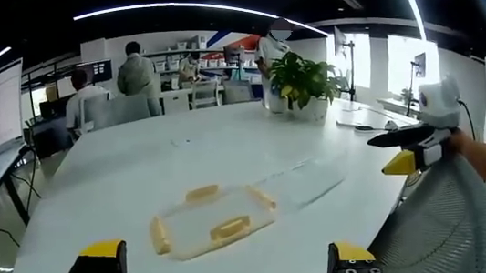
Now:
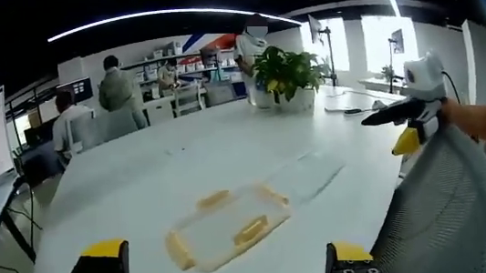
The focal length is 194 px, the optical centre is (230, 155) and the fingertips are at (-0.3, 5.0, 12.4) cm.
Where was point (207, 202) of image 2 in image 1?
[195, 194]
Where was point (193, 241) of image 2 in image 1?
[174, 229]
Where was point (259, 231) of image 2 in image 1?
[239, 230]
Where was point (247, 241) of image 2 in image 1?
[225, 237]
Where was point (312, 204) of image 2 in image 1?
[301, 212]
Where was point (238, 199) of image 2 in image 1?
[225, 196]
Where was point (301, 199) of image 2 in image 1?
[295, 205]
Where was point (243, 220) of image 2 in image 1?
[225, 217]
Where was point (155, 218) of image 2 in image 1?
[145, 203]
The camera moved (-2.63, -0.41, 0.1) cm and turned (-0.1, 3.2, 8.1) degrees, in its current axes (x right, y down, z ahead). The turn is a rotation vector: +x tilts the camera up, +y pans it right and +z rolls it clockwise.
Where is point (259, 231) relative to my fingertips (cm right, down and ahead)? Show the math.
In image 1: (239, 230)
Lens distortion: small
Without the rotation = (239, 230) rotated by (0.1, -3.2, -8.1) degrees = (239, 228)
Shift in x = 239 − 259 = -20 px
Pixels from centre = 239 − 230 = 9 px
Depth = (focal length × move right − pixels from centre × move ahead) / shift = (194 × (-2.63) − 9 × 0.1) / (-20) = (-510.22 − 0.9) / (-20) = -511.12 / (-20) = 25.6 cm
Right of the camera ≈ 4.0 cm
Down from the camera ≈ 10.8 cm
Offset = (right, down, depth) − fingertips = (4.0, 10.8, 25.6) − (-0.3, 5.0, 12.4) = (4.3, 5.8, 13.2) cm
Between the fingers? no
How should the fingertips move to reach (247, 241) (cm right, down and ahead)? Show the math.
In image 1: (225, 237)
Lens distortion: small
Without the rotation = (225, 237) rotated by (0.1, -3.2, -8.1) degrees = (226, 237)
Shift in x = 226 − 247 = -21 px
Pixels from centre = 226 − 230 = -4 px
Depth = (focal length × move right − pixels from centre × move ahead) / shift = (194 × (-2.63) − (-4) × 0.1) / (-21) = (-510.22 − (-0.4)) / (-21) = -509.82 / (-21) = 24.3 cm
Right of the camera ≈ 2.3 cm
Down from the camera ≈ 11.7 cm
Offset = (right, down, depth) − fingertips = (2.3, 11.7, 24.3) − (-0.3, 5.0, 12.4) = (2.6, 6.7, 11.9) cm
Between the fingers? no
